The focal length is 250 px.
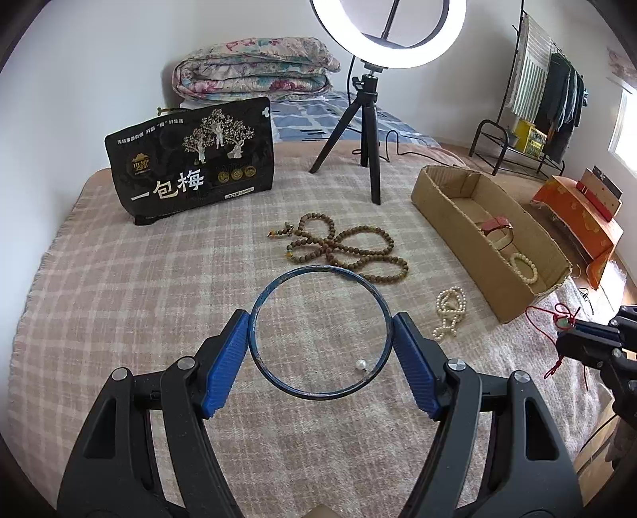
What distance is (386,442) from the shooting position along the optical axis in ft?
0.477

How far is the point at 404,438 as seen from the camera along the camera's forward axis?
148mm

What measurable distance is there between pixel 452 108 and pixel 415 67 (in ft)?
1.688

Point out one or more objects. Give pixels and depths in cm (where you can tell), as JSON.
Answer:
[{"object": "orange box", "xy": [577, 215]}, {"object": "black tripod", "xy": [368, 139], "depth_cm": 34.8}, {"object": "clothes rack", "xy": [541, 99]}, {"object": "brown bead necklace", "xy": [346, 248]}, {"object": "white pearl string", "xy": [450, 305]}, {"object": "black snack bag", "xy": [191, 167], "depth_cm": 29.0}]

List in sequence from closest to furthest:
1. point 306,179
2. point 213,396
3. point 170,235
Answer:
point 213,396 < point 170,235 < point 306,179

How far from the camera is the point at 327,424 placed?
15.7 centimetres

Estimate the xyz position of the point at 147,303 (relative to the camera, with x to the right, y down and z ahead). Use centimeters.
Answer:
(-18.1, 5.5, 21.0)

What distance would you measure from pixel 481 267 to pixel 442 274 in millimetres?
52

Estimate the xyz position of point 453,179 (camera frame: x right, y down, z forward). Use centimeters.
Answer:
(24.2, -12.9, 38.2)

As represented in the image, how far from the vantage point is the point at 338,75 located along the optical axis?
51.80 inches

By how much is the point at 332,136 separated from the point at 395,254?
230 mm

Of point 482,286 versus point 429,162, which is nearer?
point 482,286

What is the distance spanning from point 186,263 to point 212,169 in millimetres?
138

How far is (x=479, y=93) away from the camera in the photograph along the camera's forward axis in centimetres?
147.3

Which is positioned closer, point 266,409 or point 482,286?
point 266,409

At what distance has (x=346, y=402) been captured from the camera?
17.0 cm

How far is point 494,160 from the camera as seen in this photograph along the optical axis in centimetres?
171.0

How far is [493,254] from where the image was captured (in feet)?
0.738
